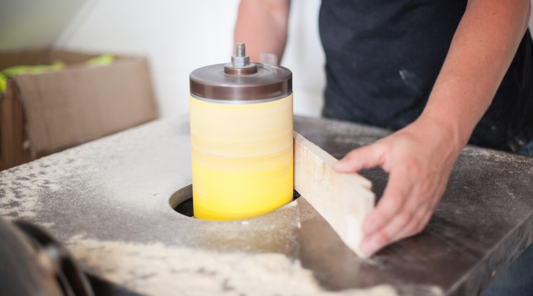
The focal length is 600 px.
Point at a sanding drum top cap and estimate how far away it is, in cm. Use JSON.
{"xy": [240, 81], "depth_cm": 62.7}
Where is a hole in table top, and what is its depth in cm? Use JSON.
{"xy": [187, 200], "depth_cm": 79.2}
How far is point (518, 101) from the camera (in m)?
0.946
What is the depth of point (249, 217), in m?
0.676
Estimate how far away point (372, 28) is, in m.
0.957
